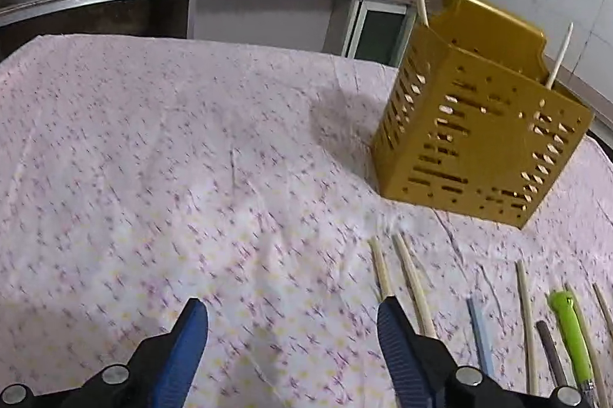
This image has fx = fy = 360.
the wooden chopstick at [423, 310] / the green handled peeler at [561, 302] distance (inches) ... 5.3
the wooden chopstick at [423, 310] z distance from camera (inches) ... 8.1
